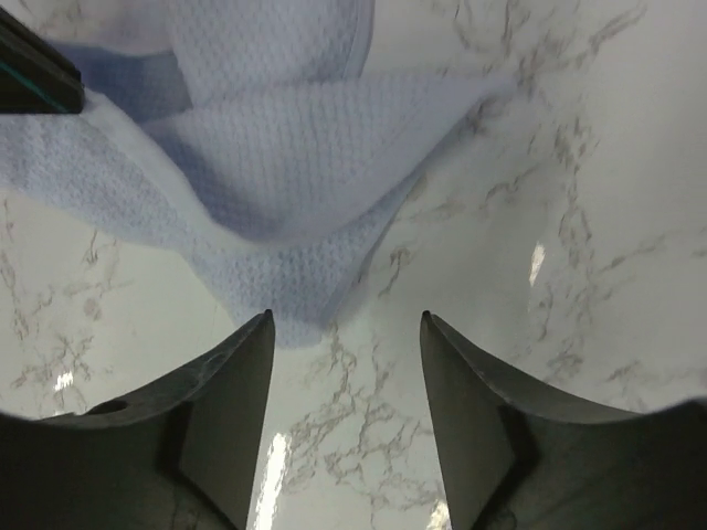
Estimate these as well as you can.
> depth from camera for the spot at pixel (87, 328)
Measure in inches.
The depth is 9.8 inches.
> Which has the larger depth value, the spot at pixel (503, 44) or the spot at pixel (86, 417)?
That's the spot at pixel (503, 44).
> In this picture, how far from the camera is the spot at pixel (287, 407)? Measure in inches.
It's about 8.6 inches away.
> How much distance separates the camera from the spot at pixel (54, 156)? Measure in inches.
I'd say 7.0 inches.
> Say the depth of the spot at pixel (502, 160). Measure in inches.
Depth: 6.6 inches.
